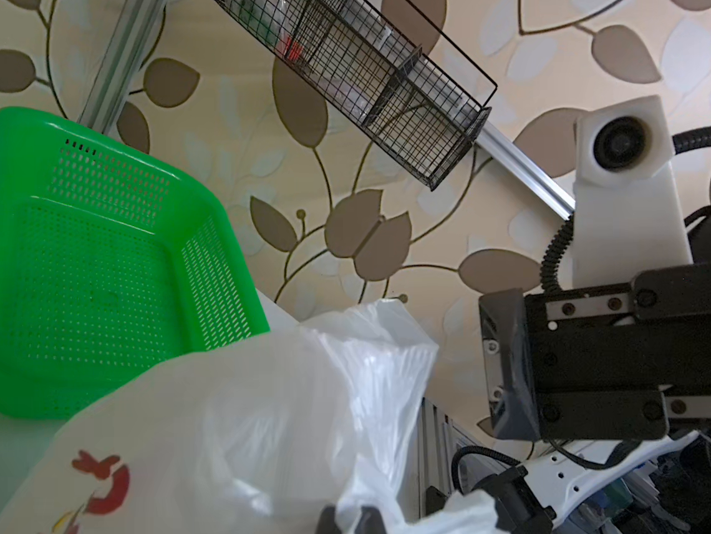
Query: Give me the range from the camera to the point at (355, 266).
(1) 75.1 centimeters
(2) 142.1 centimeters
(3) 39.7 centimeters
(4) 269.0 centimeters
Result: 1
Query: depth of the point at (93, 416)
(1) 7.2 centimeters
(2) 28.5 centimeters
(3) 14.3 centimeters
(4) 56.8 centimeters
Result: 3
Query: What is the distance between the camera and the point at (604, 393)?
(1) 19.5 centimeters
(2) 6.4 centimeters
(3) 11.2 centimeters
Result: 1
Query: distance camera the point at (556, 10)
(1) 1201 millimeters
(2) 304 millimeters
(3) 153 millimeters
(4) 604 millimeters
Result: 4
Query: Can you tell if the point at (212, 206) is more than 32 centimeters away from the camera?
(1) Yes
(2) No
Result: 1
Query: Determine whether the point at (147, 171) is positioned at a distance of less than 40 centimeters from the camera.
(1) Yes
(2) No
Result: 2
